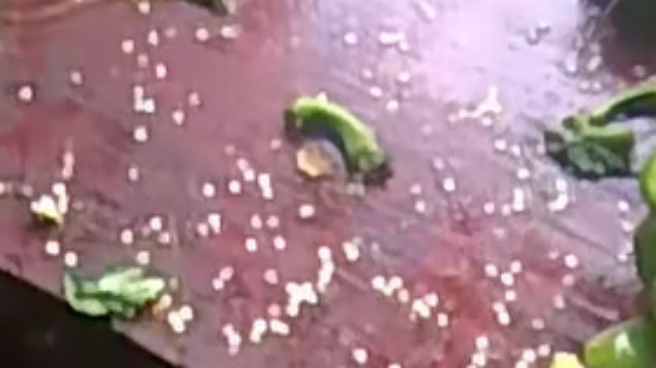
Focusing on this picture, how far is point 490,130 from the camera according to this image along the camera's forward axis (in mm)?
579

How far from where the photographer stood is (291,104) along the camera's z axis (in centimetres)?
58.5

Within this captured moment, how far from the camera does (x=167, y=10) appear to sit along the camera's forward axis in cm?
62.9

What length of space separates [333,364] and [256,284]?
0.147 ft

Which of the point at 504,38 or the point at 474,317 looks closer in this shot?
the point at 474,317

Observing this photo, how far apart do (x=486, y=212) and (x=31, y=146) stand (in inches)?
7.16

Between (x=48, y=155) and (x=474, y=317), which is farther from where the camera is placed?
(x=48, y=155)

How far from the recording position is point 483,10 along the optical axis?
2.053 ft

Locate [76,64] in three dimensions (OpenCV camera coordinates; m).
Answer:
(-0.104, -0.049, 0.613)

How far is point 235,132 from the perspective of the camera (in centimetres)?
58.5

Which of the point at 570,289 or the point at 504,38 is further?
the point at 504,38

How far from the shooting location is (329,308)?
1.735ft

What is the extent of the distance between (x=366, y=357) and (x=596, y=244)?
3.79 inches

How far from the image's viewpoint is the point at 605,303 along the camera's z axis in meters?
0.519

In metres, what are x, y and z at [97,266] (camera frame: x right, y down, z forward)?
(-0.085, 0.030, 0.545)

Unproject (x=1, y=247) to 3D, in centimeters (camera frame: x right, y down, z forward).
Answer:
(-12.2, 2.4, 55.0)

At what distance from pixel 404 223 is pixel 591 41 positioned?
0.123m

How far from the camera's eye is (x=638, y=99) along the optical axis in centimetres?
57.9

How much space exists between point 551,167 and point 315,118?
0.096 meters

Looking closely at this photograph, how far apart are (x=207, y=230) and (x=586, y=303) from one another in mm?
144

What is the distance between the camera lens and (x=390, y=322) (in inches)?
20.61
